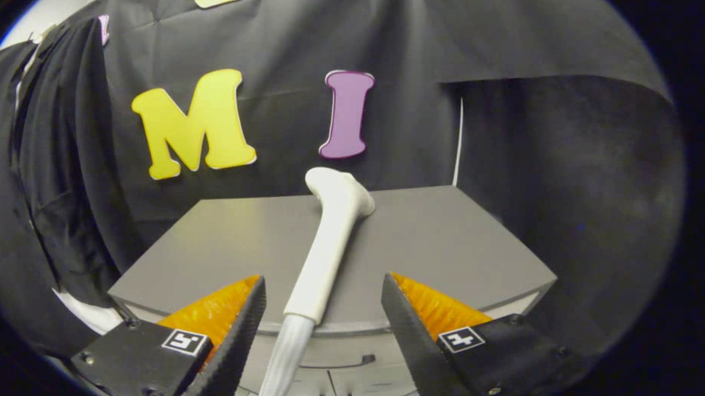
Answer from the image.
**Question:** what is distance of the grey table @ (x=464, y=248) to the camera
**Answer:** Approx. 26.8cm

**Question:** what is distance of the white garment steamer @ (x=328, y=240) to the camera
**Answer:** Approx. 22.7cm

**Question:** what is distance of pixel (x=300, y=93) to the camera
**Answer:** Approx. 57.9cm

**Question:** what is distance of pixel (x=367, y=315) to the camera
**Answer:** Approx. 18.6cm

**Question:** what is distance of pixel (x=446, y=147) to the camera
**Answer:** Approx. 64.2cm

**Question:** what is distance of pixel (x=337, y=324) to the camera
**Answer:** Approx. 17.7cm

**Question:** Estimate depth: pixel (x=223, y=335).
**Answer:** Approx. 7.5cm

